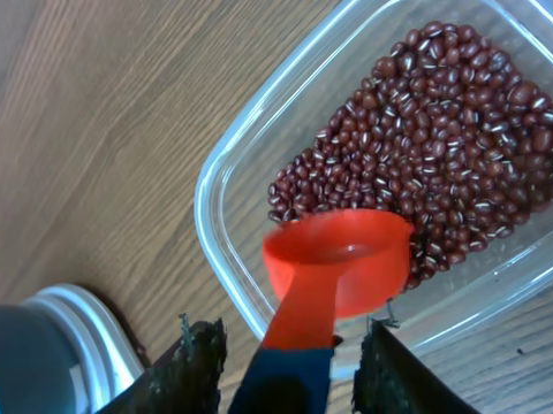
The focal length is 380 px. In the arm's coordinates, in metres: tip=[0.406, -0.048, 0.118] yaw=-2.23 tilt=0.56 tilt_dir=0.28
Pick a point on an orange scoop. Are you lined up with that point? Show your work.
Orange scoop: pixel (336, 253)
Going straight down, the gripper lands at: (401, 246)
Error right in the picture ≈ -0.015 m
Error up in the picture ≈ 0.008 m
Picture right, in the arm's axes = (cos(yaw), sin(yaw)) = (cos(-2.23), sin(-2.23)) = (-0.612, -0.790)
Picture up, in the arm's axes = (-sin(yaw), cos(yaw)) = (0.790, -0.612)
Move = error right × picture right + error up × picture up = -0.015 × (-0.612, -0.790) + 0.008 × (0.790, -0.612) = (0.015, 0.007) m
New position = tip + move = (0.406, -0.048) + (0.015, 0.007) = (0.421, -0.041) m
Distance to move = √(0.015² + 0.007²) = 0.017 m
Lined up (within 0.02 m)? 0.017 < 0.02, so yes
